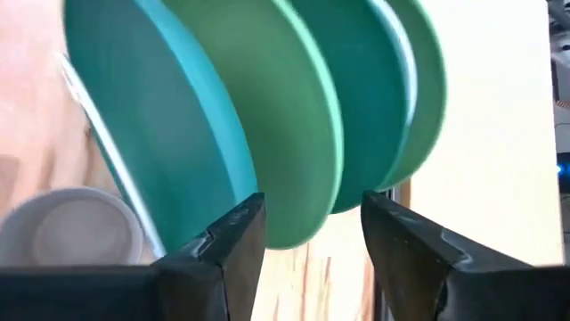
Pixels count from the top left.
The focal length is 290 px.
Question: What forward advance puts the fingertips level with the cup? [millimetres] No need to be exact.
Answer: Around 109 mm to go.

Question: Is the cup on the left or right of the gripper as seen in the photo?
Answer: Left.

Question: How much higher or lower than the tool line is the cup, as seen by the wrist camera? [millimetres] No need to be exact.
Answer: Move 86 mm down.

